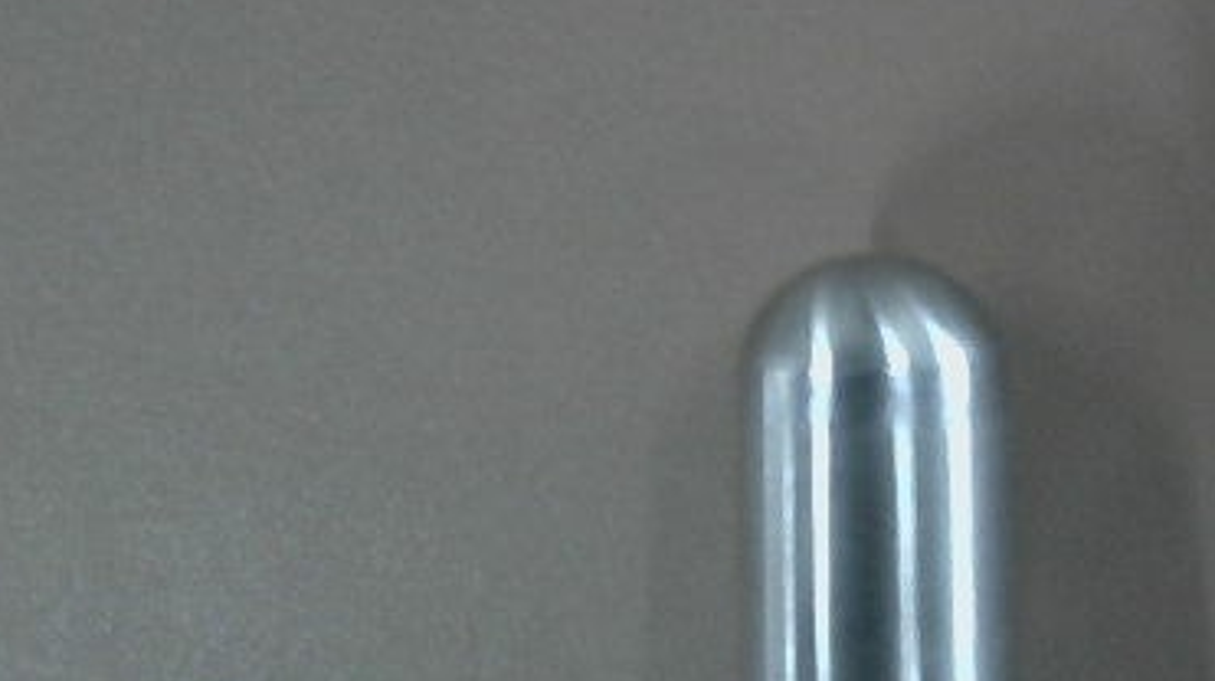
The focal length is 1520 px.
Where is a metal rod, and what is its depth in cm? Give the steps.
Pixel: (869, 653)
Opposite edges: (758, 618), (1003, 618)
Size in the image = 1003 - 758 = 245 px
Real size ≈ 2.3 cm
Distance from the camera = focal length · real size / size in the image = 1520 · 2.3 / 245 = 14.3 cm
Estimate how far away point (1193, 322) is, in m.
0.147
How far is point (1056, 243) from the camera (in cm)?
14.8
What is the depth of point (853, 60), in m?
0.148
